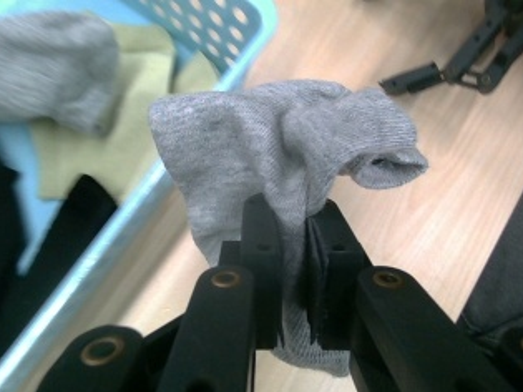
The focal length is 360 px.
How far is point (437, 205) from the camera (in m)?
0.272
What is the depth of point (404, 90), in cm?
26.4
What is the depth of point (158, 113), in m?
0.100
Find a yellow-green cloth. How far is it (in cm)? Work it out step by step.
Position in the image: (117, 156)
Opposite edges: (48, 198), (172, 42)
Span in pixels = sqrt((172 - 48)^2 + (198 - 42)^2) = 199 px
Physical span ≈ 13.2 cm
Depth = focal length * physical span / span in pixels = 360 * 13.2 / 199 = 23.9 cm
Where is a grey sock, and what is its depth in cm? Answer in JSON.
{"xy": [34, 70], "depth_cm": 18.4}
